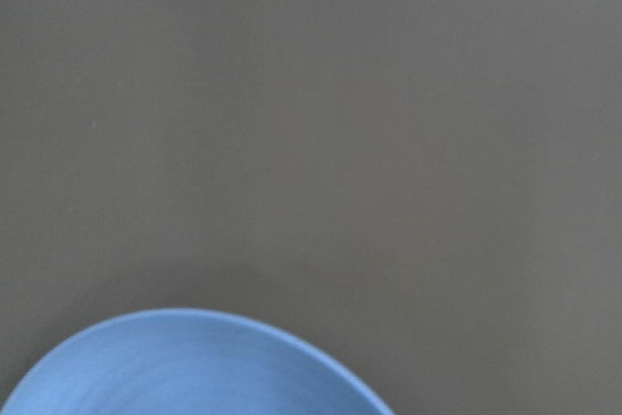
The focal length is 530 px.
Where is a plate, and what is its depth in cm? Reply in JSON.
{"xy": [155, 390], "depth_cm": 23.9}
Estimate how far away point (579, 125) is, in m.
0.207
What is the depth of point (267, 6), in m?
0.230
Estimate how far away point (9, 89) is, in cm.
25.7
